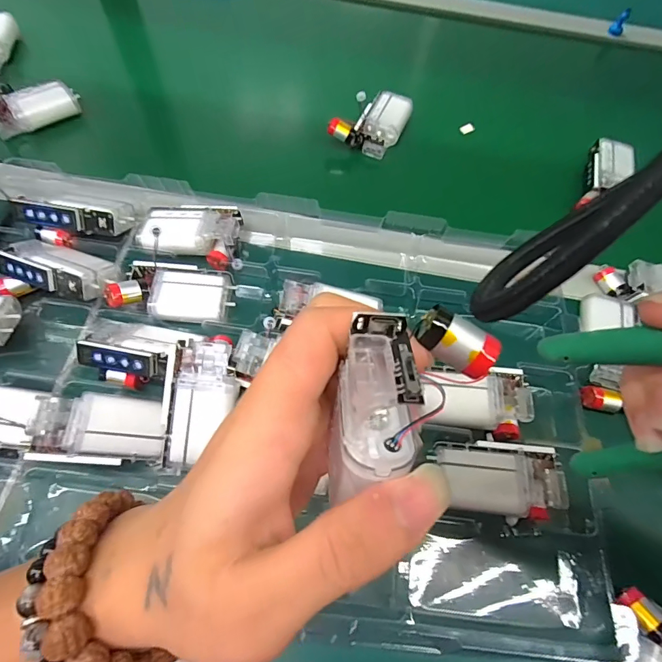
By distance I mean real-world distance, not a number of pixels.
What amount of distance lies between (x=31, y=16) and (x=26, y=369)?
1.965ft

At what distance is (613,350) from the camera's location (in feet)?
0.420

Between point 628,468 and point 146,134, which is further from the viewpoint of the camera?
point 146,134

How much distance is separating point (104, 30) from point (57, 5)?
0.217 feet

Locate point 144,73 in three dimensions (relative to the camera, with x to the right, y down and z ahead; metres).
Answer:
(-0.330, -0.454, 0.728)

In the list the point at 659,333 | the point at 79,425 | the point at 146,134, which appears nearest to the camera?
the point at 659,333

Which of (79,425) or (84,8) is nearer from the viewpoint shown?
(79,425)

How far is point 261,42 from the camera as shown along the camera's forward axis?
741 mm

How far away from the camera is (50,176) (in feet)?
1.150

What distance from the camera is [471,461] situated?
10.63 inches

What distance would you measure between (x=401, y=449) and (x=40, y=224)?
0.342 metres

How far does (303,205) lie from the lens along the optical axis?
1.198 ft

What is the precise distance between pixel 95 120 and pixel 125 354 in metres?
0.655

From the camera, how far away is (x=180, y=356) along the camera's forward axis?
0.841ft

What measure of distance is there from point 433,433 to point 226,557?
7.77 inches

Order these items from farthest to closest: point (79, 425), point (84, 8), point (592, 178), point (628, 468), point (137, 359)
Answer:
point (84, 8)
point (592, 178)
point (137, 359)
point (79, 425)
point (628, 468)

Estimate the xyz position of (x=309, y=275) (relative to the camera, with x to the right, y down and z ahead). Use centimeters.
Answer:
(-1.7, -4.5, 32.9)

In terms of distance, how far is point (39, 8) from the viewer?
602mm

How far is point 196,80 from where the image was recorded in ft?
2.500

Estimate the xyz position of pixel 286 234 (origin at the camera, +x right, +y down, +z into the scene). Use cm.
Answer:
(-3.8, -8.4, 36.0)

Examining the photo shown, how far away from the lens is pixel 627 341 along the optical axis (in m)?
0.126

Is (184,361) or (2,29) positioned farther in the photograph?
(2,29)

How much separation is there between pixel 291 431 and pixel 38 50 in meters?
0.806
